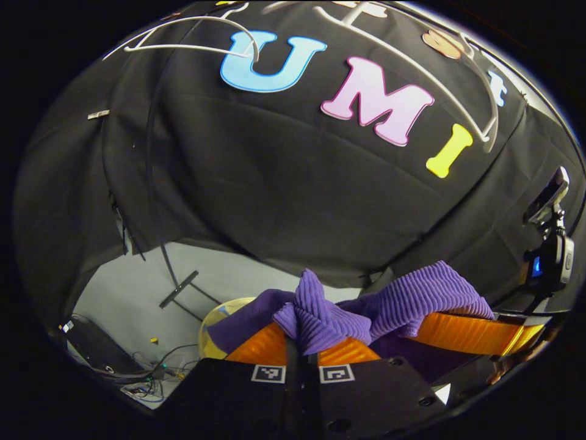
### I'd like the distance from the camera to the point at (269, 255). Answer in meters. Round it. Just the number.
1.13

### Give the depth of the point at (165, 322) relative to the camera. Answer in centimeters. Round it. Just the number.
79

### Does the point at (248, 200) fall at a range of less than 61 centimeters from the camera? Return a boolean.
False

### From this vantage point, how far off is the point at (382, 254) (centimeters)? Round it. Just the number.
101

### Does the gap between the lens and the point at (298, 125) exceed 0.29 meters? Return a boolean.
True

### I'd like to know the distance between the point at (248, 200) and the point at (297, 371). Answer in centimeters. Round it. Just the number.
82

